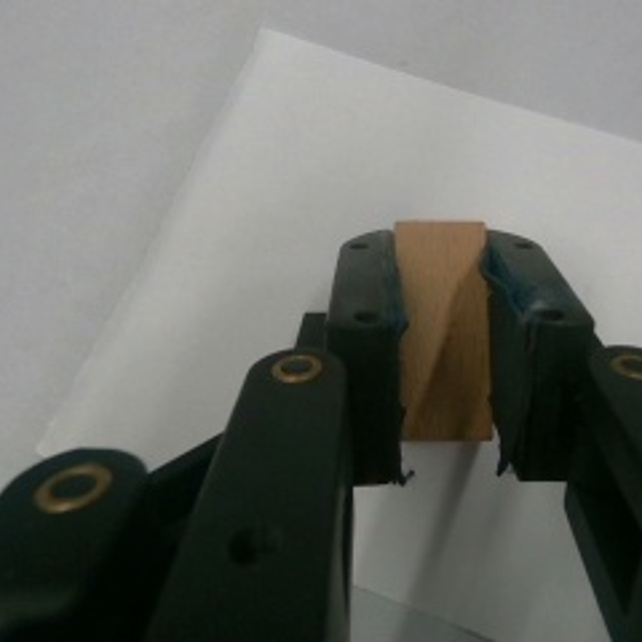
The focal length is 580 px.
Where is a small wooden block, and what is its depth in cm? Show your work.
Pixel: (445, 330)
Endpoints: (439, 222), (446, 438)
Apparent size = √((446 - 439)² + (438 - 222)²) = 216 px
Actual size ≈ 3.8 cm
Depth = focal length · actual size / apparent size = 580 · 3.8 / 216 = 10.2 cm
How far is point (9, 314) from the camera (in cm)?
11.7
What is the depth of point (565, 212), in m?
0.12
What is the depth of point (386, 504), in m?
0.11
